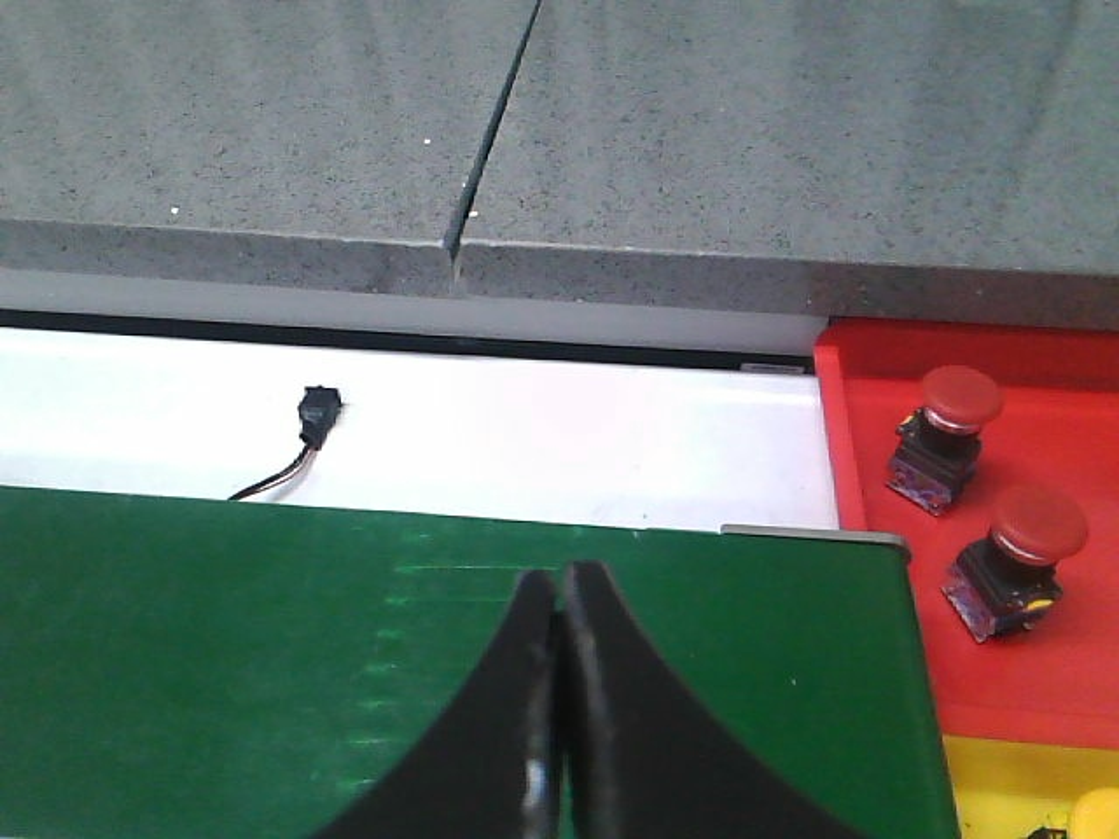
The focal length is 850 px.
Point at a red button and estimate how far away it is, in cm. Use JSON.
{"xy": [1039, 525], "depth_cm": 35.7}
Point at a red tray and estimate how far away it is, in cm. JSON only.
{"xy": [1042, 686], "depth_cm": 38.8}
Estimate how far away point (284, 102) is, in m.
0.613
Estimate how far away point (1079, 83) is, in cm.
59.3
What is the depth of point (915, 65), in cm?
62.0
